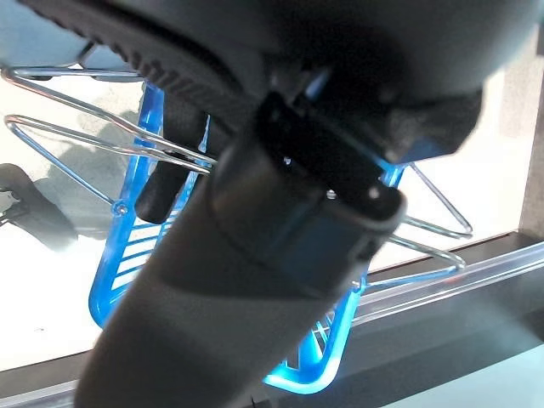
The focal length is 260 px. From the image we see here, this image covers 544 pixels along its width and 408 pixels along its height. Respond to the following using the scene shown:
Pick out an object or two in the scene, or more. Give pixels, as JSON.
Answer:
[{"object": "wire handle bars", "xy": [86, 140]}]

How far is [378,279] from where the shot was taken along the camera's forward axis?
60.2cm

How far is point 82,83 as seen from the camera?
38.9 cm

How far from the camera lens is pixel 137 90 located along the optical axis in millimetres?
407

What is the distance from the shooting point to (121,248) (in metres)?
0.238

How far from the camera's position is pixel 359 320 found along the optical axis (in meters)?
0.495
